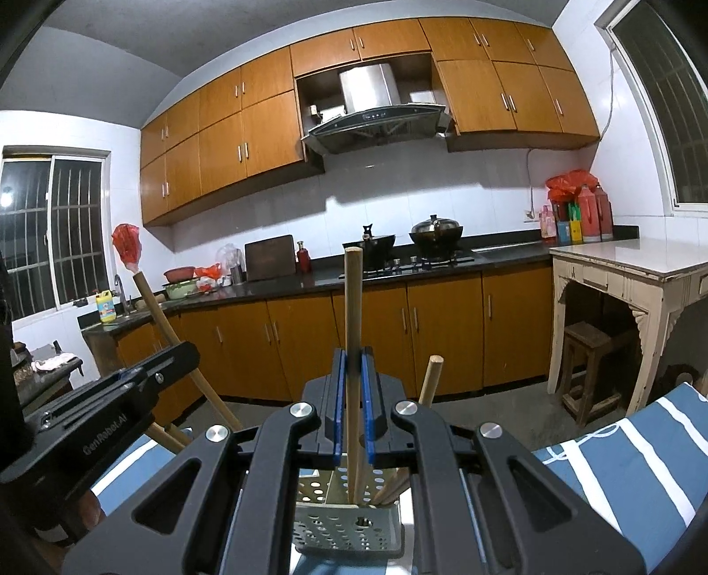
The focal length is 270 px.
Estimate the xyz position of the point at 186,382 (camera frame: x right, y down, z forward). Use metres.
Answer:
(-1.163, 0.666, 1.560)

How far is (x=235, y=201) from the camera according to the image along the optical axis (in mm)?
1983

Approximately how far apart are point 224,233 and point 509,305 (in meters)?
2.105

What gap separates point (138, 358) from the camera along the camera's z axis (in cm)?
120.4

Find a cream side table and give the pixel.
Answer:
(628, 270)

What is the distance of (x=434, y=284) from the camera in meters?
1.258

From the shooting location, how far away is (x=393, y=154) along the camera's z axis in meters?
1.698

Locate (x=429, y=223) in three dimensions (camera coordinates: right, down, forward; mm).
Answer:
(415, -348, 1430)

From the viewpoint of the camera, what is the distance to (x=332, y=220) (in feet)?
6.104

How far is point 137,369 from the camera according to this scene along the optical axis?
102 millimetres

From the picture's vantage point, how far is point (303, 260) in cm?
188.0

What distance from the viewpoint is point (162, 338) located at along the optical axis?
4.651ft

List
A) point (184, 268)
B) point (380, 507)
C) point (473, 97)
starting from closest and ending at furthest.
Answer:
1. point (380, 507)
2. point (473, 97)
3. point (184, 268)

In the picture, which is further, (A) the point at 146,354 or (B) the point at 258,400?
(B) the point at 258,400

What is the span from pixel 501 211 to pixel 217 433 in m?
1.952

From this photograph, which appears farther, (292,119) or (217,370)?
(217,370)

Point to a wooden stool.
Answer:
(588, 367)

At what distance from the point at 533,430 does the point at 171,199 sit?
8.961 feet

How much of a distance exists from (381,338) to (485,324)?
1.756ft
